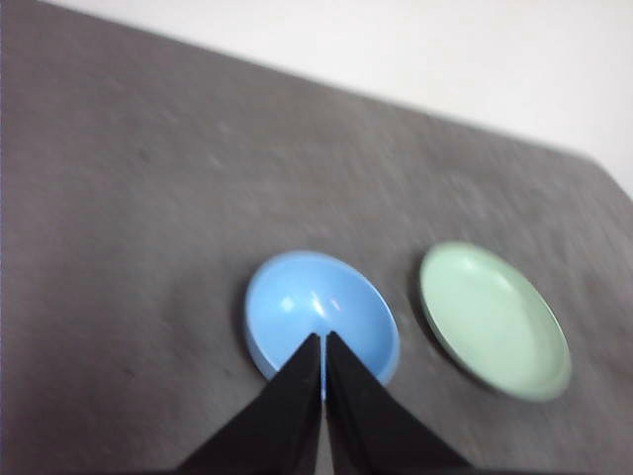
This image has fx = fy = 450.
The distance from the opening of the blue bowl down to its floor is 1.7 in.
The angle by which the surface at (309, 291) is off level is 54°.
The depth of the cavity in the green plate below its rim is 0.9 in.
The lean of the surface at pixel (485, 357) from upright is 89°.
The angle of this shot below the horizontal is 42°.
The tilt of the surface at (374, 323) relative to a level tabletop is 59°.
